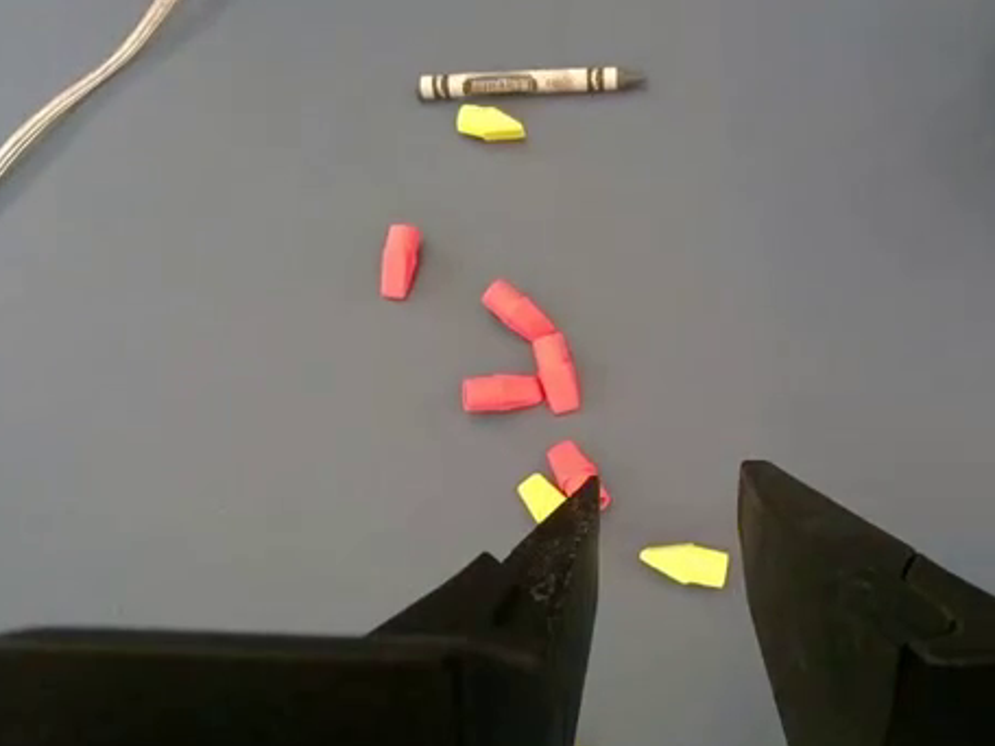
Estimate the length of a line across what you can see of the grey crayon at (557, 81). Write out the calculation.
Physical size ≈ 8.9 cm
Edges: (417, 88), (642, 78)
Apparent size = sqrt((642 - 417)^2 + (88 - 78)^2) = 225 px
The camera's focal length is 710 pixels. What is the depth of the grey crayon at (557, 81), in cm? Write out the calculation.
Depth = focal length * physical size / apparent size = 710 * 8.9 / 225 = 28.1 cm
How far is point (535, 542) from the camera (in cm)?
7.7
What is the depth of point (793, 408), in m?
0.23
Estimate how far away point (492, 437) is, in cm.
22.8
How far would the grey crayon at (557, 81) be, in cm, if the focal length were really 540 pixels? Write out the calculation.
Depth = focal length * physical size / apparent size = 540 * 8.9 / 225 = 21.4 cm
